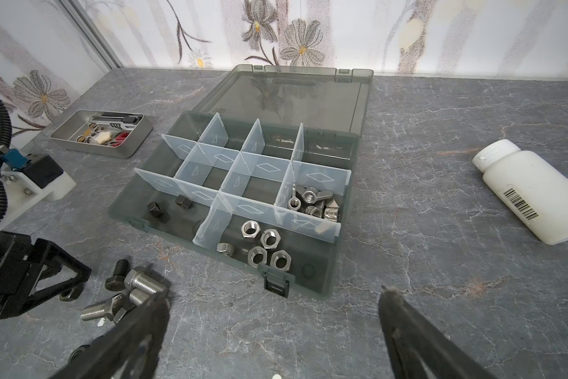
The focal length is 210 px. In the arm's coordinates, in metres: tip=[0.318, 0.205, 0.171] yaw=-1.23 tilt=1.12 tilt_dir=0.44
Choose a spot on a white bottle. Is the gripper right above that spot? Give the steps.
White bottle: pixel (501, 162)
Where the gripper would land: (299, 335)
Error right in the image ≈ 0.242 m
Error up in the image ≈ 0.151 m
Image right, in the arm's axes = (cos(yaw), sin(yaw)) = (cos(-1.23), sin(-1.23)) = (0.334, -0.942)
Image up, in the arm's axes = (-sin(yaw), cos(yaw)) = (0.942, 0.334)
Move = error right × image right + error up × image up = 0.242 × (0.334, -0.942) + 0.151 × (0.942, 0.334) = (0.223, -0.178) m
Target = tip + move = (0.318, 0.205) + (0.223, -0.178) = (0.541, 0.027) m
Distance to move = √(0.223² + (-0.178)²) = 0.285 m
Lined up (within 0.02 m)? 0.285 ≥ 0.02, so no
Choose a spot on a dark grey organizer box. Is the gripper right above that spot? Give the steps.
Dark grey organizer box: pixel (238, 170)
Where the gripper would land: (299, 335)
Error right in the image ≈ -0.068 m
Error up in the image ≈ 0.176 m
Image right, in the arm's axes = (cos(yaw), sin(yaw)) = (cos(-1.23), sin(-1.23)) = (0.334, -0.942)
Image up, in the arm's axes = (-sin(yaw), cos(yaw)) = (0.942, 0.334)
Move = error right × image right + error up × image up = -0.068 × (0.334, -0.942) + 0.176 × (0.942, 0.334) = (0.143, 0.123) m
Target = tip + move = (0.318, 0.205) + (0.143, 0.123) = (0.461, 0.328) m
Distance to move = √(0.143² + 0.123²) = 0.189 m
Lined up (within 0.02 m)? 0.189 ≥ 0.02, so no
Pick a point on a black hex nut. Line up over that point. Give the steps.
Black hex nut: pixel (184, 201)
Where the gripper would land: (299, 335)
Error right in the image ≈ -0.155 m
Error up in the image ≈ 0.149 m
Image right, in the arm's axes = (cos(yaw), sin(yaw)) = (cos(-1.23), sin(-1.23)) = (0.334, -0.942)
Image up, in the arm's axes = (-sin(yaw), cos(yaw)) = (0.942, 0.334)
Move = error right × image right + error up × image up = -0.155 × (0.334, -0.942) + 0.149 × (0.942, 0.334) = (0.089, 0.196) m
Target = tip + move = (0.318, 0.205) + (0.089, 0.196) = (0.407, 0.401) m
Distance to move = √(0.089² + 0.196²) = 0.215 m
Lined up to begin with (within 0.02 m)? 0.215 ≥ 0.02, so no
